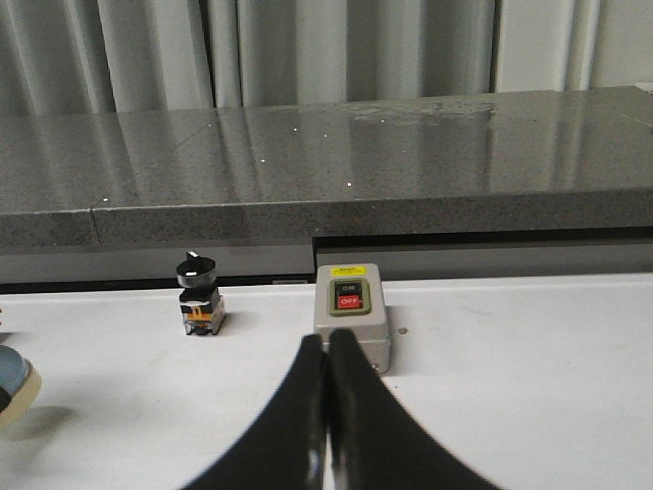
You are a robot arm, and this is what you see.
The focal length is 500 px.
How far off is the spot at (241,65) from whoever took this picture?
a. 2.473 meters b. 3.775 meters c. 1.620 meters d. 1.061 meters
-> d
Is the spot at (616,20) nearer to the point the photo was taken from than the spot at (349,265)?
a. Yes b. No
-> b
Let me know how far beyond the spot at (300,441) the spot at (179,401) sits along the viewing direction.
a. 0.318 meters b. 0.213 meters
-> a
Compute the depth of the spot at (167,417) in camera coordinates.
a. 0.769 meters b. 0.375 meters
-> b
How far is the spot at (533,31) from me, looking through this camera?
a. 1.960 meters b. 0.524 meters c. 1.013 meters
-> c
